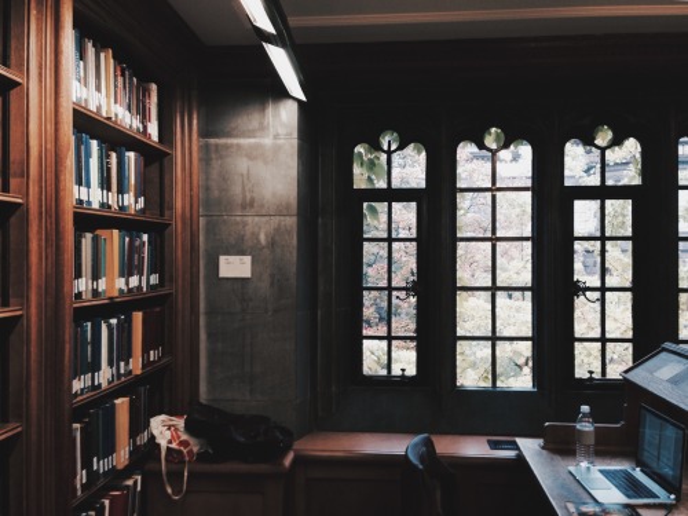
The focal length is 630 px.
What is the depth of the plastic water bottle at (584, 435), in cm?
282.2
